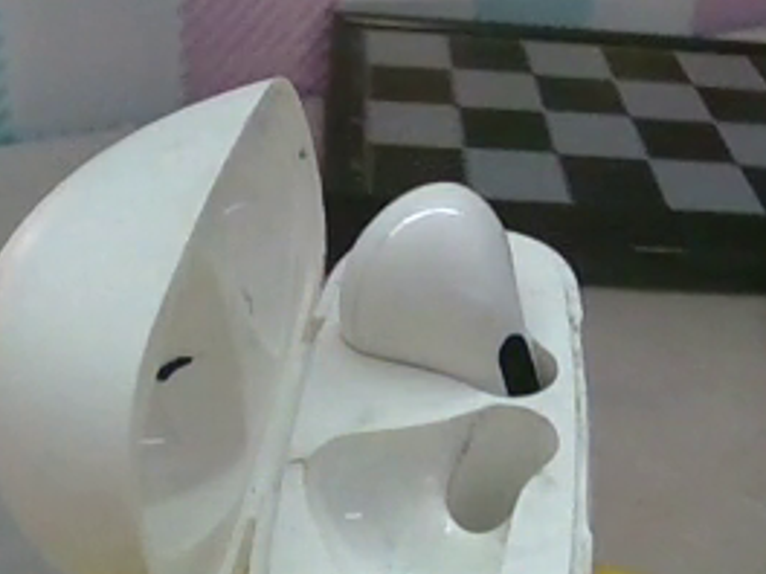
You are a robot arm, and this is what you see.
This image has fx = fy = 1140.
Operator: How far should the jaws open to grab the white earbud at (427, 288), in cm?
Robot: Probably around 1.3 cm.
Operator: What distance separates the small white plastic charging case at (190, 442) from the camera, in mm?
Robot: It's 66 mm away.
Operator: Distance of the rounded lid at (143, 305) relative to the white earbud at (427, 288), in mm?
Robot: Straight line: 23 mm.
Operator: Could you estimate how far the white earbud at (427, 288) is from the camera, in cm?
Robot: Approximately 7.9 cm.
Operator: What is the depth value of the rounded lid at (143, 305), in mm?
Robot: About 61 mm from the camera.
